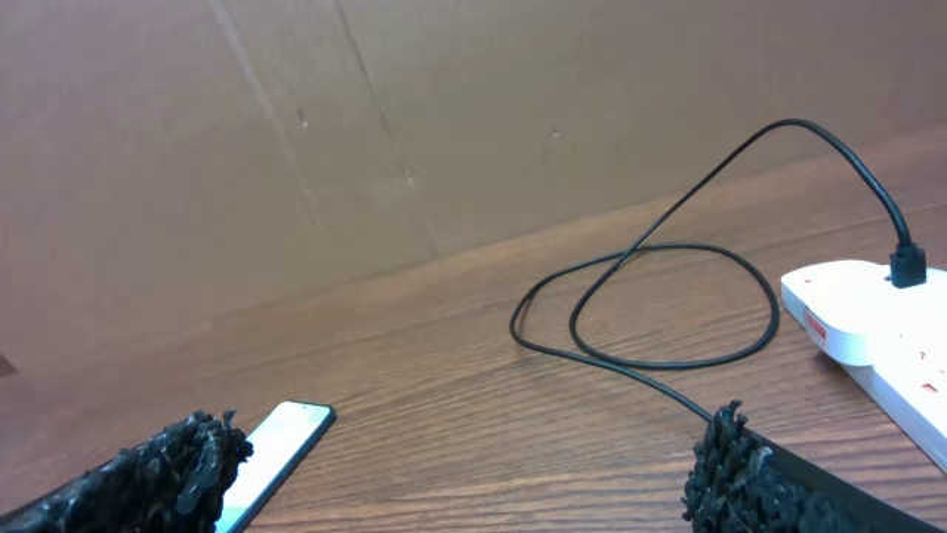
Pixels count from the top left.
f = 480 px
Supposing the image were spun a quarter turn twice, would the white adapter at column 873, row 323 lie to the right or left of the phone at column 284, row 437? left
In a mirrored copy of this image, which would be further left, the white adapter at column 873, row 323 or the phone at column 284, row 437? the white adapter
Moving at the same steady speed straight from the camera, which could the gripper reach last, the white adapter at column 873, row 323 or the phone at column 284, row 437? the phone
